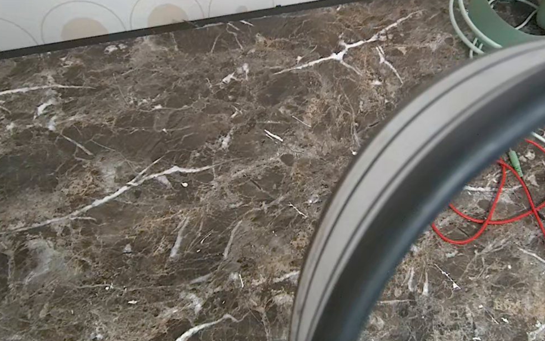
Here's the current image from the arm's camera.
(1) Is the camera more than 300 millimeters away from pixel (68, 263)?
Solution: Yep.
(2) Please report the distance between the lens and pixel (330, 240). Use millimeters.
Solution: 77 millimeters.
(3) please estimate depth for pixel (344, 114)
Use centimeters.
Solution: 48.4 centimeters.
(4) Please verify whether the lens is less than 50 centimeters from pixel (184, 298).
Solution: Yep.
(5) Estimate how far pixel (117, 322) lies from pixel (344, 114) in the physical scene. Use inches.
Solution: 13.1 inches.
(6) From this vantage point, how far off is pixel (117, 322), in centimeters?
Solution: 36.8 centimeters.
